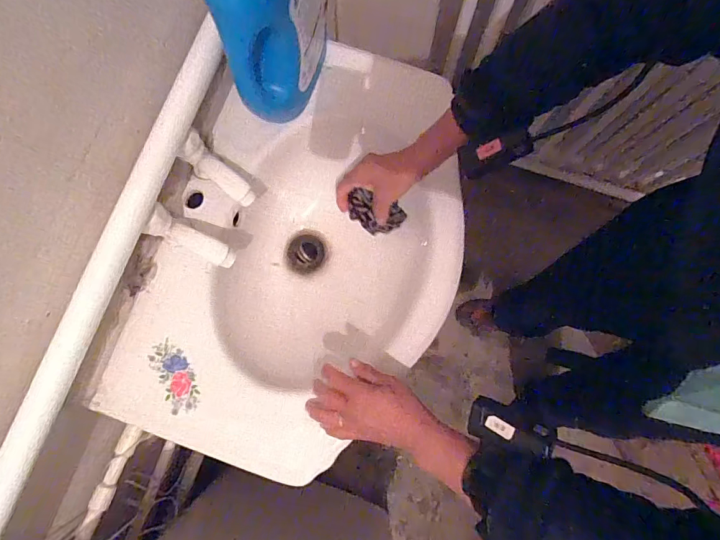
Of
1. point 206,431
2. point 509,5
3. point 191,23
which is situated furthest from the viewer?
point 509,5

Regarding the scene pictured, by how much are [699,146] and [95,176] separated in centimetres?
58.9

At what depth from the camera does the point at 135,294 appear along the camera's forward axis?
52.5cm

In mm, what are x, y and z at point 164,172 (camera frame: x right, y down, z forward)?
(-227, -114, 468)

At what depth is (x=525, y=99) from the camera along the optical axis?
38.7 centimetres

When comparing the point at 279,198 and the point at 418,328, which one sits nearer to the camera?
the point at 418,328

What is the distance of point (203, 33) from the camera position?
41.0cm

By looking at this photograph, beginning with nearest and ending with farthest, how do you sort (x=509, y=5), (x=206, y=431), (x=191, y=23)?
(x=191, y=23), (x=206, y=431), (x=509, y=5)

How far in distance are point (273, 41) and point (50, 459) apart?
633 millimetres

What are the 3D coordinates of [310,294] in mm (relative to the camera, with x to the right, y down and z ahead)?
(-77, 38, 627)

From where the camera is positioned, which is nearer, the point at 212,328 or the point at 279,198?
the point at 212,328

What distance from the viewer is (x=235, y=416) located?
50.9 centimetres

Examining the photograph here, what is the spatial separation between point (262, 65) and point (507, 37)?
0.263 metres

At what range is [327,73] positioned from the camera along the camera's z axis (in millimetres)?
552

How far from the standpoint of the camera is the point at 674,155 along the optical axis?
36.6 centimetres

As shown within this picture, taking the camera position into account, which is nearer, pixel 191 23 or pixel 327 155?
pixel 191 23

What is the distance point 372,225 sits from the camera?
0.552m

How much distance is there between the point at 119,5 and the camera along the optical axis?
38.8 cm

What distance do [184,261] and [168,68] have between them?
22.6 centimetres

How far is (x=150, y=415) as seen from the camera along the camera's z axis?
0.502 metres

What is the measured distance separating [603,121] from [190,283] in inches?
19.38

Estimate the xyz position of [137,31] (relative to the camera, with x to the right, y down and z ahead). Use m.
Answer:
(-0.225, -0.241, 0.408)

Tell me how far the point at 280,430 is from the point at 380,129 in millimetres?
440
